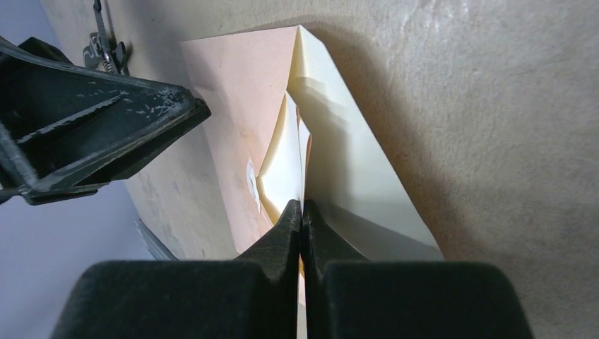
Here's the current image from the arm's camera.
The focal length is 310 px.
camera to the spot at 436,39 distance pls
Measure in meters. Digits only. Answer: 0.079
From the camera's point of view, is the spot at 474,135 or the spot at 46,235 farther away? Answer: spot at 46,235
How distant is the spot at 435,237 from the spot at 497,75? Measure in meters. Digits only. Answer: 0.056
